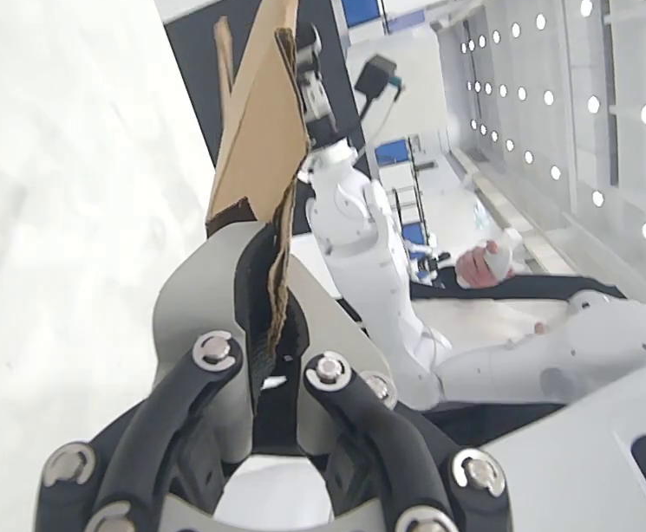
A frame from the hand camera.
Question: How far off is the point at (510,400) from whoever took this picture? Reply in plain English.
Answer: Approximately 60.6 cm.

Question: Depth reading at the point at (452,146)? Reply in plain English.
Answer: Close to 790.6 cm.

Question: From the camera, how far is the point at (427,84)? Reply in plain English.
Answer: Approximately 114.3 cm.

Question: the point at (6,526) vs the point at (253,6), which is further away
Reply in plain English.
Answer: The point at (253,6), I'd say.

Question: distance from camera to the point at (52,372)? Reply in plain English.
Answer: Maybe 34.8 cm.

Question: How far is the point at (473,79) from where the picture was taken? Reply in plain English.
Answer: 776.5 cm or so.

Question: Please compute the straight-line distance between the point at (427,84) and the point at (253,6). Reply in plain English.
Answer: 52.3 cm

